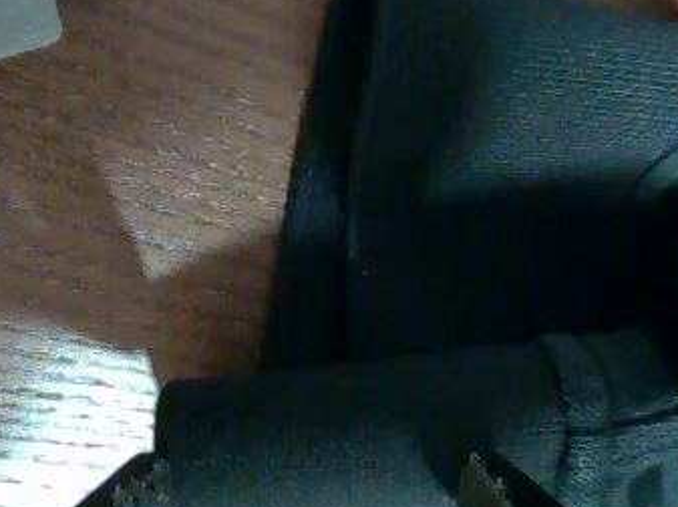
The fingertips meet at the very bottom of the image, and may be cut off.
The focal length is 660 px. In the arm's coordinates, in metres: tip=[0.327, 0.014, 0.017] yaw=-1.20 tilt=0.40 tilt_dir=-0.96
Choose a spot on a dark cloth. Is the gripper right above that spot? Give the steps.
Dark cloth: pixel (616, 286)
Where the gripper would land: (312, 485)
Offset right in the picture ~ 0.069 m
Offset up in the picture ~ 0.016 m
Picture right, in the arm's axes = (cos(yaw), sin(yaw)) = (cos(-1.20), sin(-1.20)) = (0.362, -0.932)
Picture up, in the arm's axes = (-sin(yaw), cos(yaw)) = (0.932, 0.362)
Move = offset right * picture right + offset up * picture up = 0.069 * (0.362, -0.932) + 0.016 * (0.932, 0.362) = (0.040, -0.059) m
New position = tip + move = (0.327, 0.014) + (0.040, -0.059) = (0.367, -0.045) m
Length of the move = sqrt(0.040**2 + (-0.059)**2) = 0.071 m
Lined up (within 0.02 m)? 0.071 >= 0.02, so no
